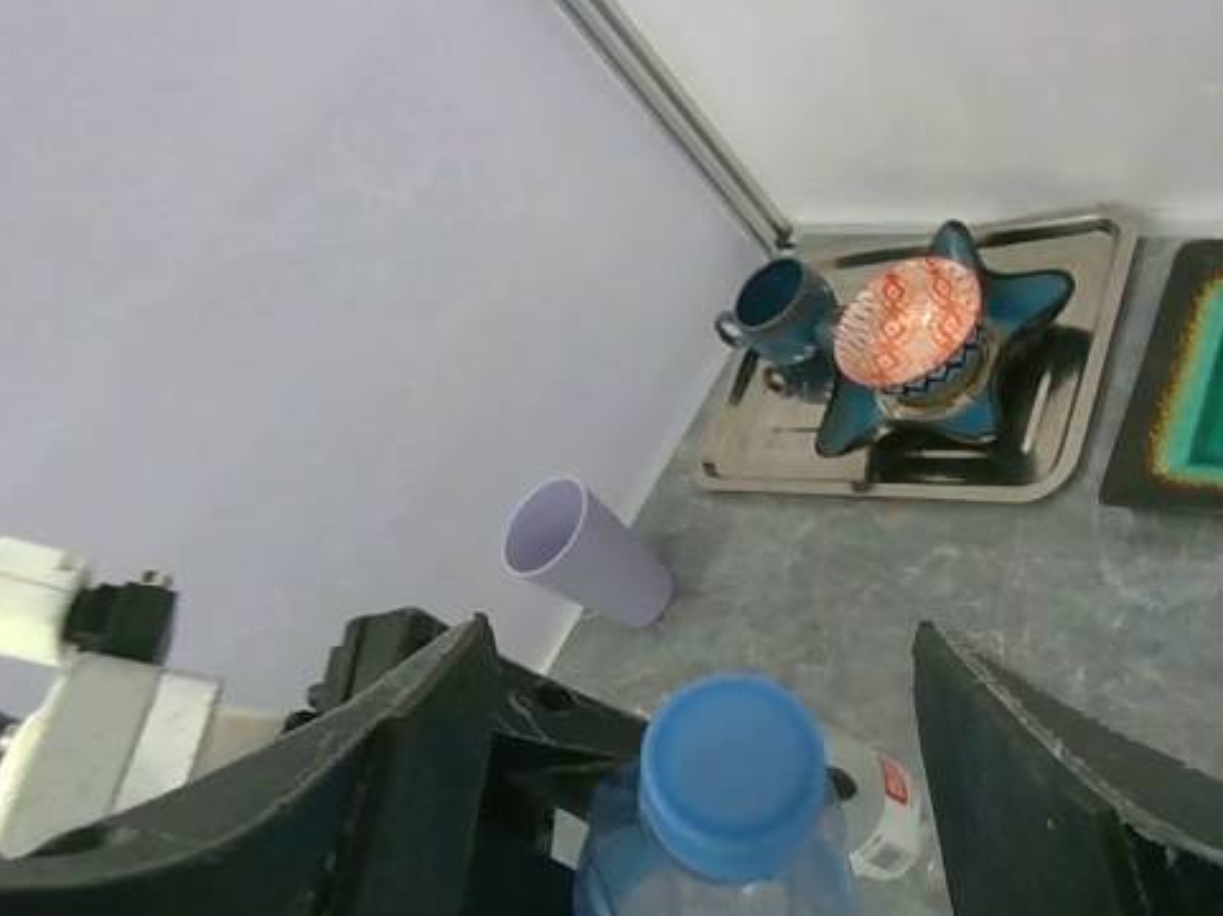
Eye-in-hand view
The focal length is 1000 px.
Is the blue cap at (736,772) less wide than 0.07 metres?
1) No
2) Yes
2
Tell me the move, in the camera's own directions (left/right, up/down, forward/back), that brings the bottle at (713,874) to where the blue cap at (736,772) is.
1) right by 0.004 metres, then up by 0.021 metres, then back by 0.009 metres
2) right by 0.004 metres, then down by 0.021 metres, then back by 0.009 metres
1
